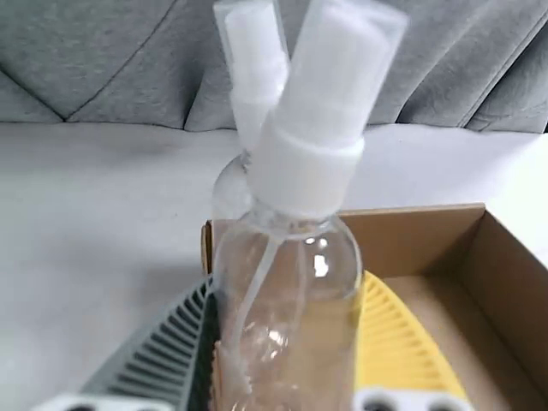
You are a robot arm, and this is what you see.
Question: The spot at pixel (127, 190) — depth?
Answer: 0.271 m

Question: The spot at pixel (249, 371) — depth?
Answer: 0.095 m

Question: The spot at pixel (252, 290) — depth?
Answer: 0.090 m

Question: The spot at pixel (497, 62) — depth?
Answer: 0.312 m

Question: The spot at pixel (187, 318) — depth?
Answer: 0.099 m

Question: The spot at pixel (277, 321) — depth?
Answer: 0.090 m

